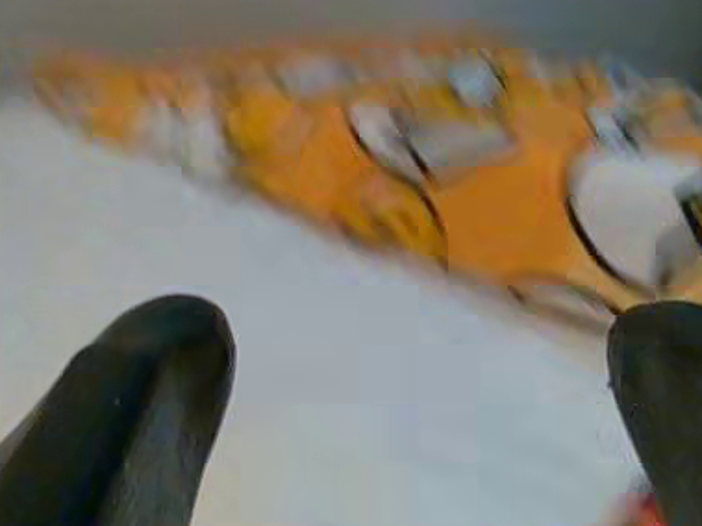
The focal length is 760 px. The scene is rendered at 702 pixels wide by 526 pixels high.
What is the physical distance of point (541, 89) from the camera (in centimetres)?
92.4

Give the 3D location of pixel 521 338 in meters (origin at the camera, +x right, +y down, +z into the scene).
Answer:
(0.106, 0.047, 0.462)

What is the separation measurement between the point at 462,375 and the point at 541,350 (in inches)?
2.19

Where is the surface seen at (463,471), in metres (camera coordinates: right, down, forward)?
(0.055, 0.101, 0.362)

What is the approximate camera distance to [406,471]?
364 millimetres

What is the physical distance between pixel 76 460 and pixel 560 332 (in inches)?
16.91

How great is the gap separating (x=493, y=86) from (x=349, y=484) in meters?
0.69

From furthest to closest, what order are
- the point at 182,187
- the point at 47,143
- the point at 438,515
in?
the point at 47,143, the point at 182,187, the point at 438,515

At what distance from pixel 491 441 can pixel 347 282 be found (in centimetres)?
18.8

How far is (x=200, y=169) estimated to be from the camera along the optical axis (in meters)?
0.74

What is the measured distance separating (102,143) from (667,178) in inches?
24.05

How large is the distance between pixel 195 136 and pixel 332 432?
0.45m

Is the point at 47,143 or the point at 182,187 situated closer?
the point at 182,187

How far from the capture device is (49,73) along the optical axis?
1.01 meters

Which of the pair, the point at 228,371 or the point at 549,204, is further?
the point at 549,204

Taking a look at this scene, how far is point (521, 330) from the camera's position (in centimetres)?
46.9

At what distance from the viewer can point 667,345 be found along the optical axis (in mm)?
89

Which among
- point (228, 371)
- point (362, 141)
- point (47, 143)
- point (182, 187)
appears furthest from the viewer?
point (47, 143)

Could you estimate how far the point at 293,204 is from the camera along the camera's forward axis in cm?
65.2

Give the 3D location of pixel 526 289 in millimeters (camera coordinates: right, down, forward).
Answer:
(116, 17, 487)

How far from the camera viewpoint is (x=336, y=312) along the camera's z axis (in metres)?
0.50

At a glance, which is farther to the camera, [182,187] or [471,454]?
[182,187]

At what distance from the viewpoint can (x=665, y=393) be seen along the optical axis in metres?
0.09
